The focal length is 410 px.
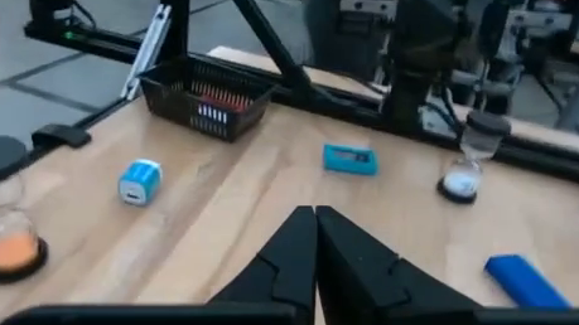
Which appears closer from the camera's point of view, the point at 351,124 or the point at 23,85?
the point at 351,124

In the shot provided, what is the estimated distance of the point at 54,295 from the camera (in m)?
0.29

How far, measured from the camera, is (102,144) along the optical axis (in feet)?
1.50

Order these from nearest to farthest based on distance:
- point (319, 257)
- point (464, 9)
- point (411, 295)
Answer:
1. point (411, 295)
2. point (319, 257)
3. point (464, 9)

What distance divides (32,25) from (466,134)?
0.71 m

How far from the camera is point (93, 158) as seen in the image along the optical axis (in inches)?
17.12

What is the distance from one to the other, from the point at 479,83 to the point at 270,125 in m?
1.82

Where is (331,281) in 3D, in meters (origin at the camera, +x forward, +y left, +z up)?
(0.085, -0.008, -0.024)

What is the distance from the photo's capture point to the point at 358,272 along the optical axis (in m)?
0.07

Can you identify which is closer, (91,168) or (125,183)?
(125,183)

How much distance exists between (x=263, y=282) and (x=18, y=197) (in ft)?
0.94

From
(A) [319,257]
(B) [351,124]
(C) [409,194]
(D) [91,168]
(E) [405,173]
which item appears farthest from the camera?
(B) [351,124]

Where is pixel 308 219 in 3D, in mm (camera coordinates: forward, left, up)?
(95, -4, -13)

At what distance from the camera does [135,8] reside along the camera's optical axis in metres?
2.92

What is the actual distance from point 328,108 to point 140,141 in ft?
0.91

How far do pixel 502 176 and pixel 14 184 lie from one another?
54.7 cm

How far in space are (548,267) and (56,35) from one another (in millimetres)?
779

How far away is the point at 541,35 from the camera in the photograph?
1.075 ft

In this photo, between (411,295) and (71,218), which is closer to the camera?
(411,295)

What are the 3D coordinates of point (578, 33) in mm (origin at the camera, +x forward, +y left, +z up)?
(1764, -1236, 555)

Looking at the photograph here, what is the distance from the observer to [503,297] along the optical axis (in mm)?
366

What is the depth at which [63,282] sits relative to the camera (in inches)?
11.87

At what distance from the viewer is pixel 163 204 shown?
0.39 meters
